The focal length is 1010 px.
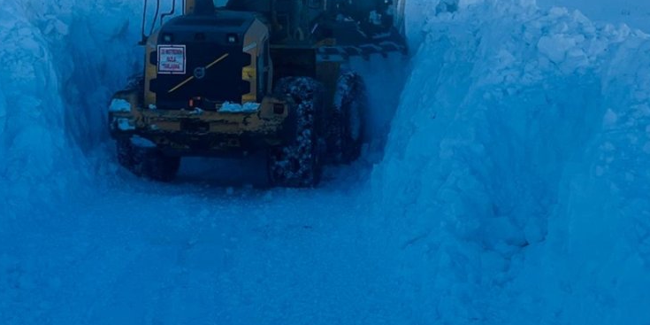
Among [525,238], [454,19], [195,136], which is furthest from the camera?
[454,19]

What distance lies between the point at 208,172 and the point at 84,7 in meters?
2.42

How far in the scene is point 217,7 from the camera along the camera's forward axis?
10.7 metres

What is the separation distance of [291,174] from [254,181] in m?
0.74

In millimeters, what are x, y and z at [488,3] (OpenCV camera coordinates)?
(1888, -1836, 11860)

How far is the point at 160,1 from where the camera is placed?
12.5 meters

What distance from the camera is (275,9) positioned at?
10644 mm

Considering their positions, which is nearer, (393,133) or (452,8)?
(393,133)

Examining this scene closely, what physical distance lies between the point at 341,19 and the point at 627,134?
6.34m

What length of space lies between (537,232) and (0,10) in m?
5.84

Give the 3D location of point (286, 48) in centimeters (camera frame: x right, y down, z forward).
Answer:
(-40, -121, 1068)

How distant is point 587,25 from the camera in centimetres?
957

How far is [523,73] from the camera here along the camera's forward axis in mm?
8561

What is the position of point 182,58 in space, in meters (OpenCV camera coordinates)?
(-1.35, -0.98, 9.55)

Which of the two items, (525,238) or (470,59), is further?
(470,59)

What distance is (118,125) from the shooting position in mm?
9514

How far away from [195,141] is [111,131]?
810mm

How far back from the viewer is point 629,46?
7.99 metres

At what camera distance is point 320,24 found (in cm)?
1180

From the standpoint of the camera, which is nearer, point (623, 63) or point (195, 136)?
point (623, 63)

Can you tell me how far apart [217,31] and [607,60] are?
11.5 ft

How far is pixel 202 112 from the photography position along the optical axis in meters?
9.50

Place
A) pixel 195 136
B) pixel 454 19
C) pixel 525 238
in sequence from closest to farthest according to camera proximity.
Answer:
pixel 525 238 < pixel 195 136 < pixel 454 19
